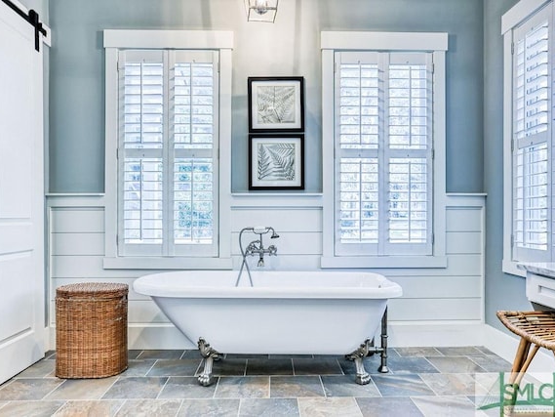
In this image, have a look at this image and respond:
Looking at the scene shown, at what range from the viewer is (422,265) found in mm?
3323

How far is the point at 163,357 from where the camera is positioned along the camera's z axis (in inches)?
121

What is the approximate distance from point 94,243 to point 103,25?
5.74 ft

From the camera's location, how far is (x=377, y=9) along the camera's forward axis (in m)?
3.37

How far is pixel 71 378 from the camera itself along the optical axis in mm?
2651

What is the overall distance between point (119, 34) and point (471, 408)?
3.52m

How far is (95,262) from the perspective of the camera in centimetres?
328

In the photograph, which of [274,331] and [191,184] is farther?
[191,184]

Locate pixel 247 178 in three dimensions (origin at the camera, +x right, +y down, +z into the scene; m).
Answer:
(-0.24, -0.24, 3.32)

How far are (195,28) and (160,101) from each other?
0.65 m

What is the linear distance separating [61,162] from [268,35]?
195 cm

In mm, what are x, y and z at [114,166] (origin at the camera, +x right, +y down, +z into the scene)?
(-1288, -332, 3240)

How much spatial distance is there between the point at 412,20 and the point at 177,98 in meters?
2.00

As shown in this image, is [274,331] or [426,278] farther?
[426,278]

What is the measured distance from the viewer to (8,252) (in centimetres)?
266

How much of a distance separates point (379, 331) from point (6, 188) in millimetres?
2917

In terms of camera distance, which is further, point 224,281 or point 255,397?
point 224,281

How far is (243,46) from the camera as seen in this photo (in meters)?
3.32

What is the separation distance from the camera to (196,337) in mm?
2584

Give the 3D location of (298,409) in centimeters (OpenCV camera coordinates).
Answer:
(12, 110, 226)

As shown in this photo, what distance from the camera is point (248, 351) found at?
2.62 metres
